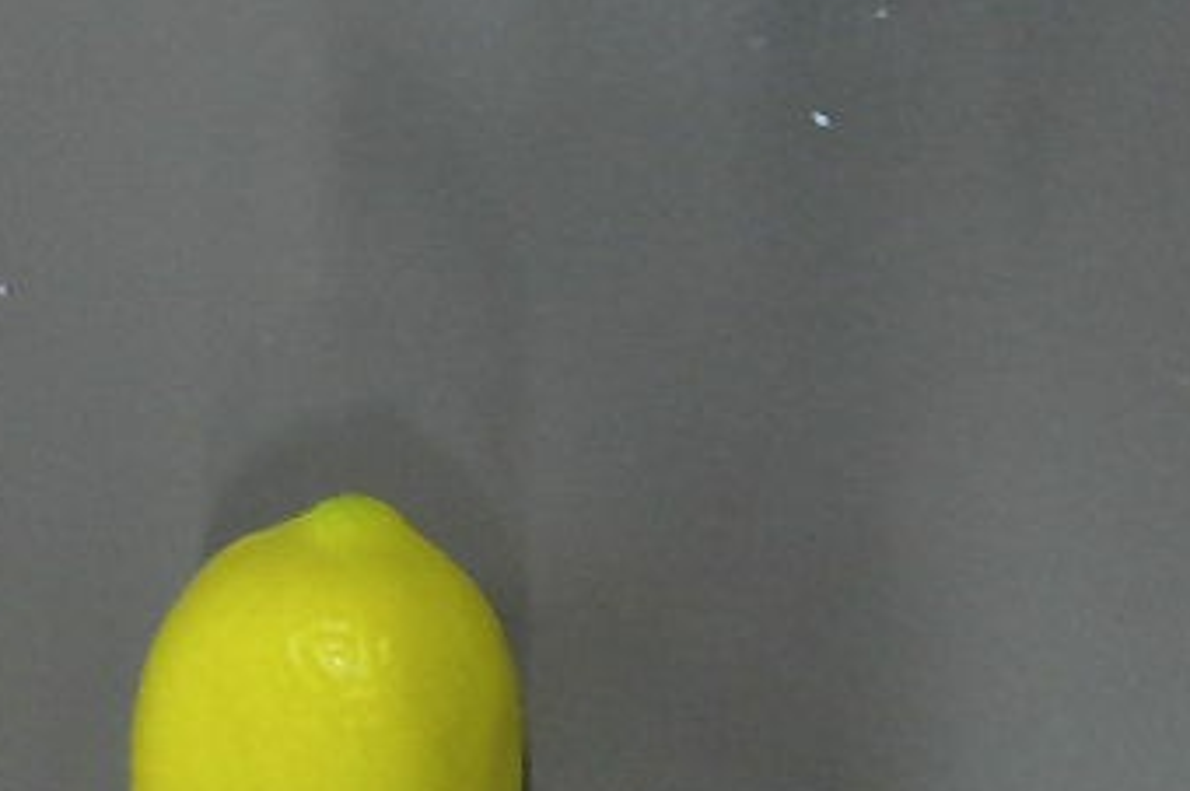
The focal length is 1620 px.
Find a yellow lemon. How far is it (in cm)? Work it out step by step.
Location: (327, 750)
Edges: (135, 780), (523, 756)
Size in the image = sqrt((523 - 135)^2 + (780 - 756)^2) = 389 px
True size: about 6.5 cm
Depth = focal length * true size / size in the image = 1620 * 6.5 / 389 = 27.1 cm
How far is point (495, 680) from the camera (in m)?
0.284
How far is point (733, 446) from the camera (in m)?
0.313
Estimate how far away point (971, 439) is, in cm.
30.9
